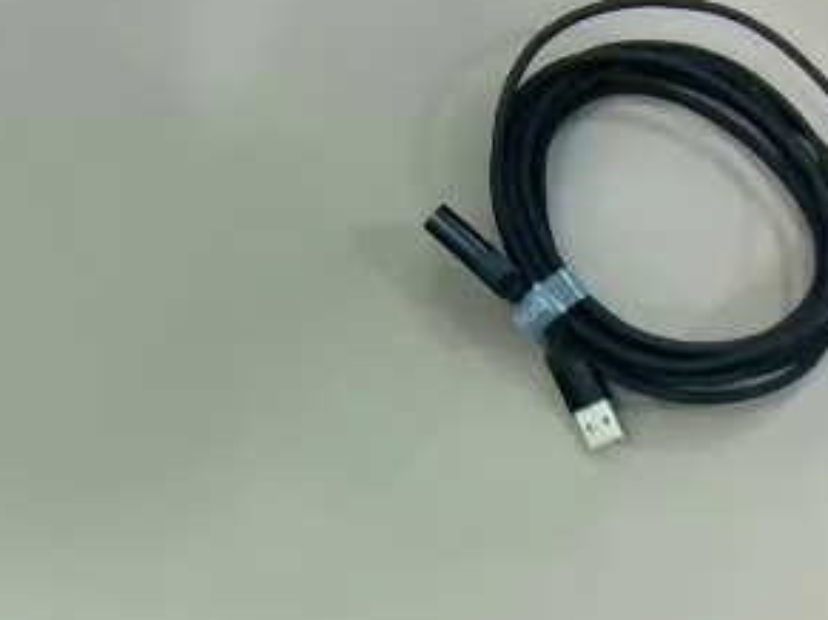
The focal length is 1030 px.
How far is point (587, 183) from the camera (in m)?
0.328
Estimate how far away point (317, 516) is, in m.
0.306
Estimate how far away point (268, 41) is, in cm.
34.3
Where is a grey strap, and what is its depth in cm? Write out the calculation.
Pixel: (559, 291)
Edge pixels: (521, 331), (572, 277)
Size in the image = sqrt((572 - 521)**2 + (331 - 277)**2) = 74 px
True size ~ 2.2 cm
Depth = focal length * true size / size in the image = 1030 * 2.2 / 74 = 30.6 cm
